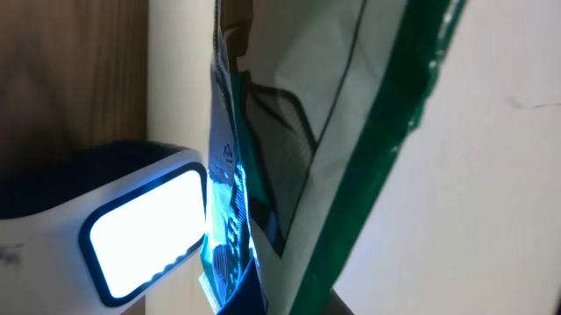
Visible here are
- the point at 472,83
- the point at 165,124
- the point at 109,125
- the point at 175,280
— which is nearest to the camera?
the point at 472,83

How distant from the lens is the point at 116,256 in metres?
0.16

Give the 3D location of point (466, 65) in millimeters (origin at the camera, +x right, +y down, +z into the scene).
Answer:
(133, -64, 198)

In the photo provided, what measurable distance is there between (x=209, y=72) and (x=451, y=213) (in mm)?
224

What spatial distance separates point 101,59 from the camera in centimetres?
21.5

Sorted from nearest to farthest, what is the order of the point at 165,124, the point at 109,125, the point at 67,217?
the point at 67,217
the point at 109,125
the point at 165,124

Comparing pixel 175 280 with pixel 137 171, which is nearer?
pixel 137 171

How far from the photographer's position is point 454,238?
221mm

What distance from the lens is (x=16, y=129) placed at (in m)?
0.17

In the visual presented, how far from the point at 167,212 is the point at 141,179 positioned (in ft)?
0.10

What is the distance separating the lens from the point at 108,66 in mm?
222

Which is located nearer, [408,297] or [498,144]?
[498,144]

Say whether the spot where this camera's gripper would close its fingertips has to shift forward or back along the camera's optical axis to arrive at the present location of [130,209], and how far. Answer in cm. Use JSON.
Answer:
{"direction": "forward", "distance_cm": 6.5}

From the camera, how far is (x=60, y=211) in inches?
5.18

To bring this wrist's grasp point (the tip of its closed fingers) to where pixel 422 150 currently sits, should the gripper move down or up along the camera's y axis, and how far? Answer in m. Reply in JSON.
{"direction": "up", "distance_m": 0.040}

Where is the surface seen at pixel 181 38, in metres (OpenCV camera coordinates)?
(-0.083, -0.101, 0.242)

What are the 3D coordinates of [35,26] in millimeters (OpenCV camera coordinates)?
(-145, -78, 168)

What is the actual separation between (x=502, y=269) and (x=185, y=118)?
0.930ft

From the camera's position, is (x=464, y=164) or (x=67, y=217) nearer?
(x=67, y=217)

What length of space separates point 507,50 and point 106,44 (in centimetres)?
29.0

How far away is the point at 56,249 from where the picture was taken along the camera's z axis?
0.434 ft

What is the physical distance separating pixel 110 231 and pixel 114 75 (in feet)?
0.45

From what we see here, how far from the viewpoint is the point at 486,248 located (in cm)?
21.7

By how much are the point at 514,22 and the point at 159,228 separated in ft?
0.89

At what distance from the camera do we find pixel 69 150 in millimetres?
201

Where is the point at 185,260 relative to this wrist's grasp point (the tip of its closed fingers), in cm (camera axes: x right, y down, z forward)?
(-6.7, 4.1, 11.2)

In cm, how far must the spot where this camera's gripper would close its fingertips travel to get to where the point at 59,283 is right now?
11.6
